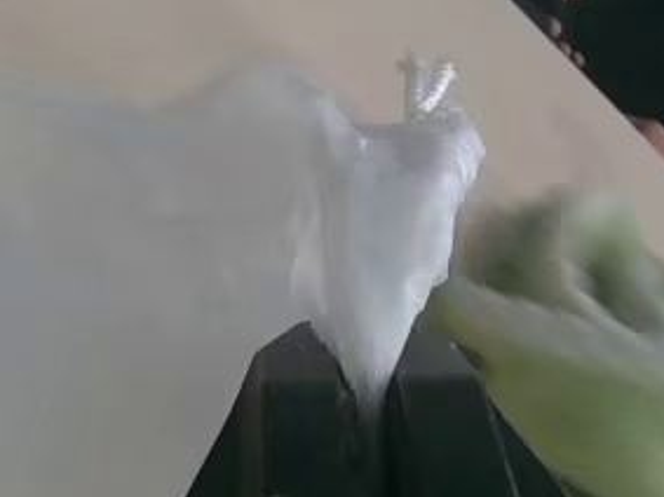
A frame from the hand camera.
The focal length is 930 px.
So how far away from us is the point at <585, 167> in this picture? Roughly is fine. Approx. 53 cm.
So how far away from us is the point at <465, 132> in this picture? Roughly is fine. Approx. 10 cm.
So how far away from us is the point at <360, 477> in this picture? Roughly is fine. Approx. 7 cm.
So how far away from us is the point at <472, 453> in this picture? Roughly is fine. Approx. 7 cm.
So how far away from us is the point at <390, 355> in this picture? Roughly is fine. Approx. 8 cm.
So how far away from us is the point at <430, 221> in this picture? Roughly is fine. Approx. 9 cm.
